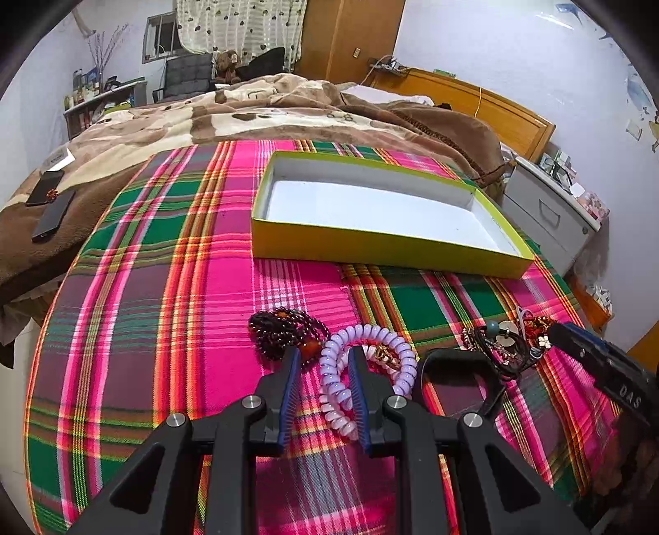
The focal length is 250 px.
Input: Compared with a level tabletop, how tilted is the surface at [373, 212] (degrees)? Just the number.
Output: 1
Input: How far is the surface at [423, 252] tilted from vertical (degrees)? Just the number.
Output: 4
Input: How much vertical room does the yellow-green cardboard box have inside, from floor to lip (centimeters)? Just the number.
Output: 3.1
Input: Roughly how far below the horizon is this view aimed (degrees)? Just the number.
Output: 44
